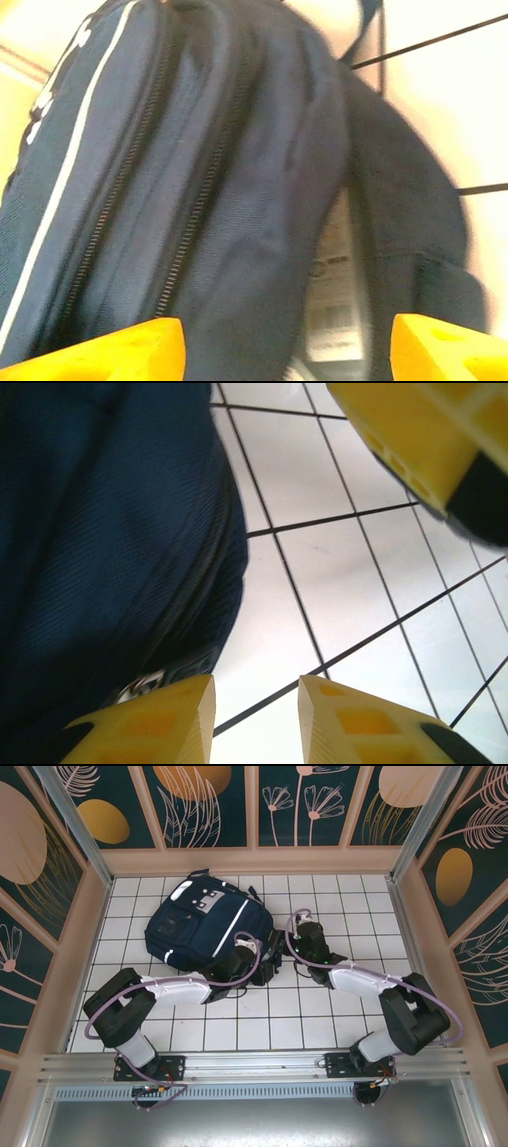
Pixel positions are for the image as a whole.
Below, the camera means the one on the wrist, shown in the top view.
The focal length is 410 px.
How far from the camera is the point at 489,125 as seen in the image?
0.202 metres

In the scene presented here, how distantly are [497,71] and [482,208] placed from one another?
3.01 inches

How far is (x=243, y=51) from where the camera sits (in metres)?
0.160

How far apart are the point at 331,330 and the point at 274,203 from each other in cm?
6.9

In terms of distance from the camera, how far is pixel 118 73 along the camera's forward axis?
0.176m

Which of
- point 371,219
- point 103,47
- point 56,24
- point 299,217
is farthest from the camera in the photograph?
point 56,24

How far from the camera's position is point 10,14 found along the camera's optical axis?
636 mm

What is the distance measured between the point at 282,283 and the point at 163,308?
0.043 meters

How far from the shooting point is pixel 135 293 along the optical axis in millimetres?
147

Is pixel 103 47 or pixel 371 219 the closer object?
pixel 371 219

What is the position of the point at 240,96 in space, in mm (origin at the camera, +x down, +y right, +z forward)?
(-35, -5, 154)

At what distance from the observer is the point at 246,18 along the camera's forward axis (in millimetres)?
176

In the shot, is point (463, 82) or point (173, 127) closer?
point (173, 127)

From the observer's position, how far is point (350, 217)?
0.610ft

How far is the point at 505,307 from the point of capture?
171 millimetres

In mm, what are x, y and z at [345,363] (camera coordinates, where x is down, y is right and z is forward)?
(70, 37, 164)

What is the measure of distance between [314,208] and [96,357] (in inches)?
3.63
